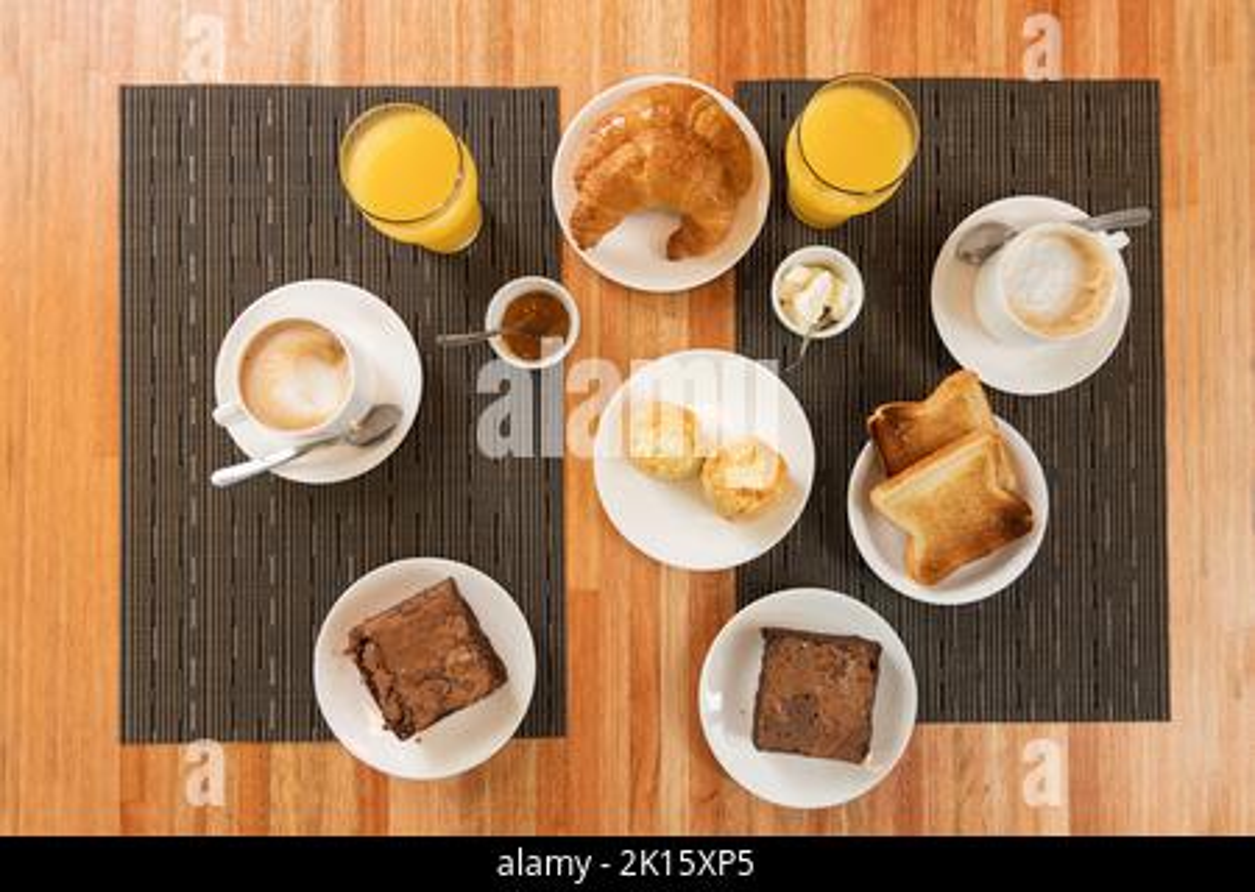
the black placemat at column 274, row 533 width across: 30.6 cm
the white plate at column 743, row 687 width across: 15.0 cm
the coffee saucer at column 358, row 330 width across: 14.0 cm
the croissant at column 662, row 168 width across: 11.6 cm
